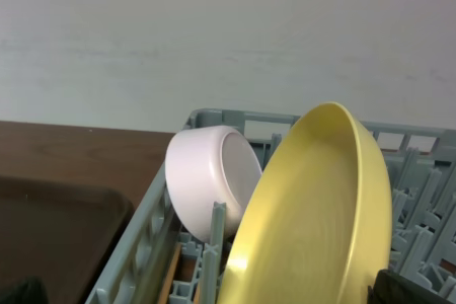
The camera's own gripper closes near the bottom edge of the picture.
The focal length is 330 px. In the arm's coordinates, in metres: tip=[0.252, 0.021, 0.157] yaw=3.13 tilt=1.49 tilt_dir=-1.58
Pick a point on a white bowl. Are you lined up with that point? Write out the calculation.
White bowl: pixel (213, 170)
Where the gripper would land if lowered vertically: below the picture
Error right in the picture ≈ 0.008 m
Error up in the picture ≈ 0.182 m
Picture right, in the arm's axes = (cos(yaw), sin(yaw)) = (cos(3.13), sin(3.13)) = (-1.000, 0.012)
Picture up, in the arm's axes = (-sin(yaw), cos(yaw)) = (-0.012, -1.000)
Move = error right × picture right + error up × picture up = 0.008 × (-1.000, 0.012) + 0.182 × (-0.012, -1.000) = (-0.010, -0.182) m
Goal = tip + move = (0.252, 0.021) + (-0.010, -0.182) = (0.242, -0.161) m
Distance to move = √((-0.010)² + (-0.182)²) = 0.182 m
Lined up (within 0.02 m)? 0.182 ≥ 0.02, so no
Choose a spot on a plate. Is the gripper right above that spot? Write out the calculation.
Plate: pixel (310, 249)
Where the gripper would land if lowered vertically: below the picture
Error right in the picture ≈ 0.068 m
Error up in the picture ≈ 0.094 m
Picture right, in the arm's axes = (cos(yaw), sin(yaw)) = (cos(3.13), sin(3.13)) = (-1.000, 0.012)
Picture up, in the arm's axes = (-sin(yaw), cos(yaw)) = (-0.012, -1.000)
Move = error right × picture right + error up × picture up = 0.068 × (-1.000, 0.012) + 0.094 × (-0.012, -1.000) = (-0.069, -0.093) m
Goal = tip + move = (0.252, 0.021) + (-0.069, -0.093) = (0.183, -0.072) m
Distance to move = √((-0.069)² + (-0.093)²) = 0.116 m
Lined up (within 0.02 m)? 0.116 ≥ 0.02, so no
